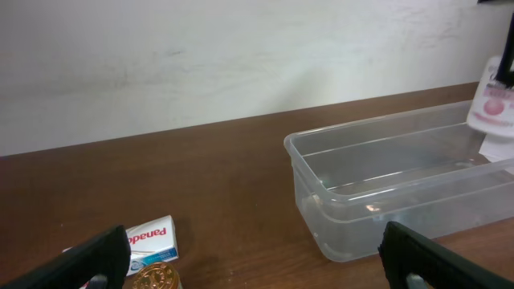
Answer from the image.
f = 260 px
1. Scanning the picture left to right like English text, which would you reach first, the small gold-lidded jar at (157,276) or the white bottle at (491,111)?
The small gold-lidded jar.
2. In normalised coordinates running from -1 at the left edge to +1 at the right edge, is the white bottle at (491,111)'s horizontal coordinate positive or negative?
Positive.
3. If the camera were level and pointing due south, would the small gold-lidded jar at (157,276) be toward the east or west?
East.
